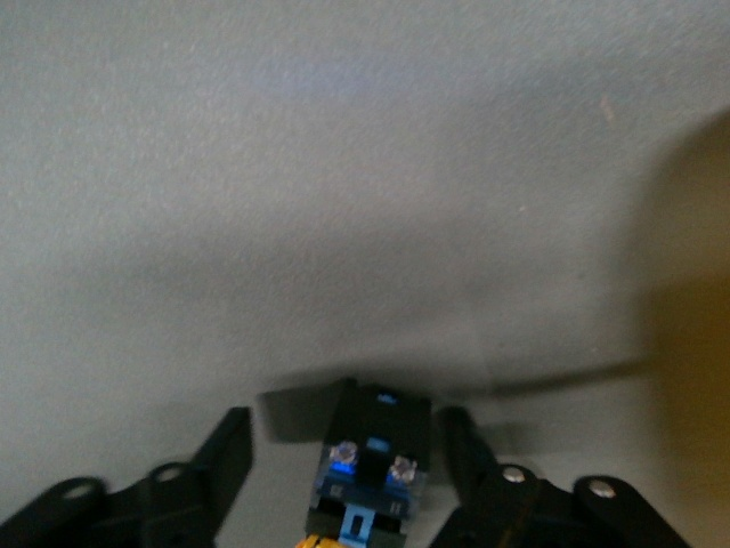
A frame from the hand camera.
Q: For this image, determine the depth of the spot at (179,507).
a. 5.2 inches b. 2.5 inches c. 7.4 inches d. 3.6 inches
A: d
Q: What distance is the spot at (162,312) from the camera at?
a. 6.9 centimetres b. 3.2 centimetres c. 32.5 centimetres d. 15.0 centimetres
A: d
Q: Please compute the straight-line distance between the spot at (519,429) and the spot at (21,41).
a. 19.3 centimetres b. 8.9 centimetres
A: a
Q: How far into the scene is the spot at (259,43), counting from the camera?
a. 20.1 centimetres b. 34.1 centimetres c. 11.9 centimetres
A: c
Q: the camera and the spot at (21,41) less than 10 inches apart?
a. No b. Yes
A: b
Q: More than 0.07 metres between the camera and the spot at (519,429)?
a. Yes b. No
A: a
